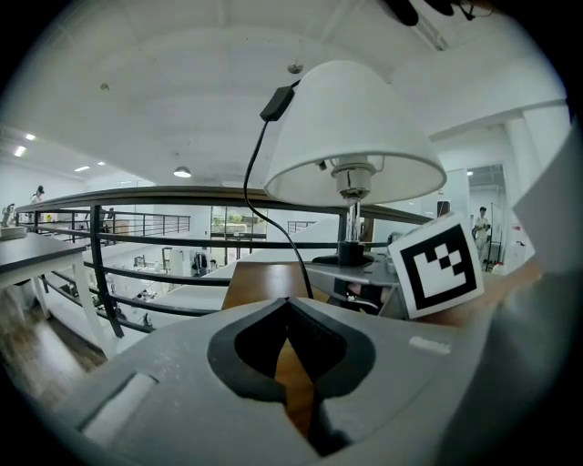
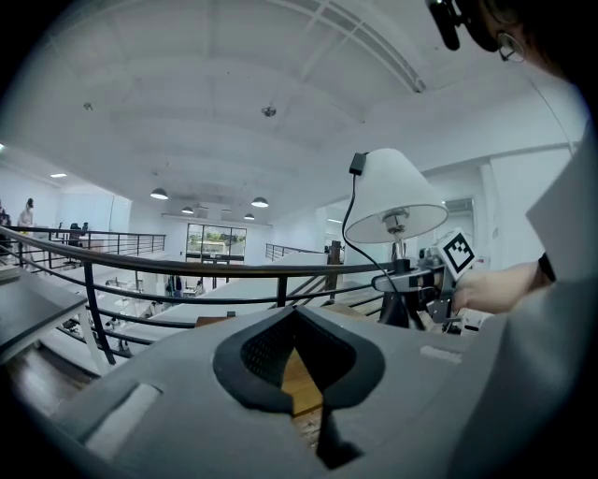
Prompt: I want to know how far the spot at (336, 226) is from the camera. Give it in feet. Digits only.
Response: 15.9

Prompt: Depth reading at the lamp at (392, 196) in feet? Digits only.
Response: 0.6

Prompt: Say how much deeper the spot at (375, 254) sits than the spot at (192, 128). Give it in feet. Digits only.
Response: 5.1

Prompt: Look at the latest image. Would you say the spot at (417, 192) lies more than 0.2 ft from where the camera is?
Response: yep

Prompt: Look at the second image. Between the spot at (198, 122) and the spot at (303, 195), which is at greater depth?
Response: spot at (303, 195)

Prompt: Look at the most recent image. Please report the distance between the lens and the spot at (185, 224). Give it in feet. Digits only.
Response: 19.5

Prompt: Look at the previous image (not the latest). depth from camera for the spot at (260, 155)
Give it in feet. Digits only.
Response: 15.1

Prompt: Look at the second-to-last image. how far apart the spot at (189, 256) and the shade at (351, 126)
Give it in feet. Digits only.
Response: 28.1

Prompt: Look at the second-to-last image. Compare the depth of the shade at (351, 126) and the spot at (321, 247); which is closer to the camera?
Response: shade at (351, 126)

